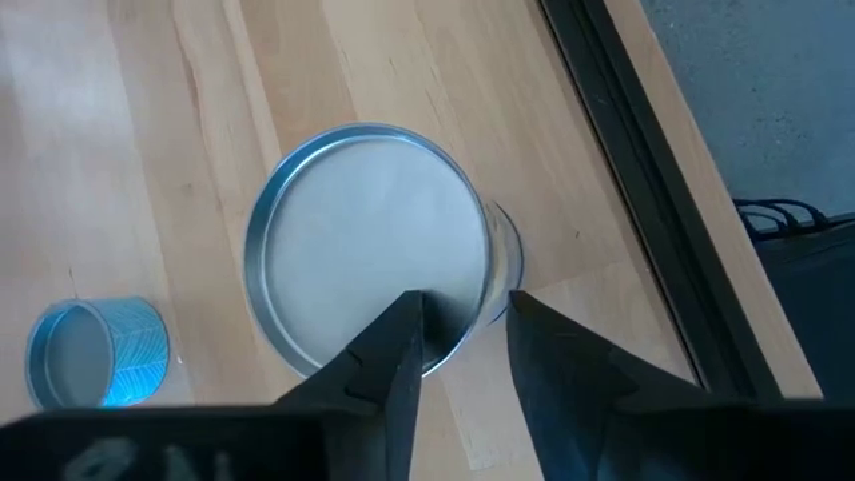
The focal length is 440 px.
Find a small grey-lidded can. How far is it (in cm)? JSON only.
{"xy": [99, 340], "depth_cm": 22.5}
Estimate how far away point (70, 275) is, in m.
0.27
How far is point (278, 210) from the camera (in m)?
0.12
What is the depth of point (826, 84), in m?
0.79
